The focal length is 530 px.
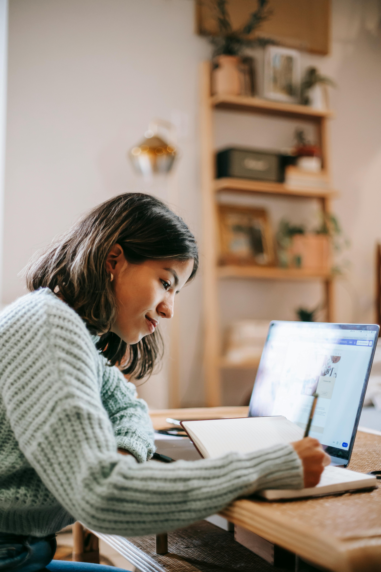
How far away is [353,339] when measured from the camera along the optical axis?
977 millimetres

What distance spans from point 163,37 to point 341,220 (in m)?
1.57

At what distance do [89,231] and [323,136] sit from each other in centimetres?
270

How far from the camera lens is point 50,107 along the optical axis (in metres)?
2.70

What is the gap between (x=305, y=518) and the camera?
0.60 meters

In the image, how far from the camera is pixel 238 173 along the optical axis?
114 inches

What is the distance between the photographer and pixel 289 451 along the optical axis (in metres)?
0.70

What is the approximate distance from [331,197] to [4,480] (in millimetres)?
2837

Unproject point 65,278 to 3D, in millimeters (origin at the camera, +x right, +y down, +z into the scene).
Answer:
(-209, -13, 884)

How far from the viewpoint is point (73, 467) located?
64 cm

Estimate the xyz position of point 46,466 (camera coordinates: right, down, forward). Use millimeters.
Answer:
(-177, 222, 653)

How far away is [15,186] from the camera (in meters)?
2.60

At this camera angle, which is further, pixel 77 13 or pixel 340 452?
pixel 77 13

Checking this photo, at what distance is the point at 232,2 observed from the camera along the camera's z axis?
3066 mm

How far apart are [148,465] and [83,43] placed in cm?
267

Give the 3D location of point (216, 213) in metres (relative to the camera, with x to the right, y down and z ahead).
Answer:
(0.15, -0.41, 2.99)

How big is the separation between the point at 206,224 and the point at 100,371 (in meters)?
2.01

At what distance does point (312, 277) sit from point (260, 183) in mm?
624

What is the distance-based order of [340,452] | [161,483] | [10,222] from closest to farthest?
[161,483] → [340,452] → [10,222]

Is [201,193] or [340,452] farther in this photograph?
[201,193]

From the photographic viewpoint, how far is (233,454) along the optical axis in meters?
0.68

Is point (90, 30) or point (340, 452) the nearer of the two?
point (340, 452)

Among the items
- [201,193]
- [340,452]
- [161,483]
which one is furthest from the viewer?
[201,193]
